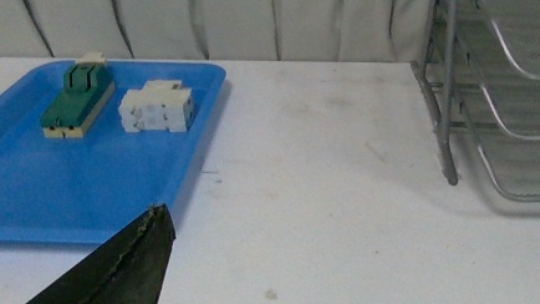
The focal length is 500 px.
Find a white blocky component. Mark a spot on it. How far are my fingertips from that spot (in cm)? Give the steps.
Where the fingertips would meet: pixel (362, 211), depth ≈ 10.2 cm
White blocky component: pixel (161, 106), depth ≈ 58.2 cm
Forward = object depth - fingertip depth = 58.2 - 10.2 = 48.0 cm
Right of the fingertips ≈ -19.4 cm
Down from the fingertips ≈ -2.2 cm
Total distance = sqrt(forward^2 + right^2 + down^2) = sqrt(48.0^2 + (-19.4)^2 + (-2.2)^2) = 51.8 cm
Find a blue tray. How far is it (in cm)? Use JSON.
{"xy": [3, 183], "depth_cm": 51.5}
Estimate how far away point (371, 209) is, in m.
0.488
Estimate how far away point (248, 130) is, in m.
0.608
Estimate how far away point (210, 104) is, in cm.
61.3
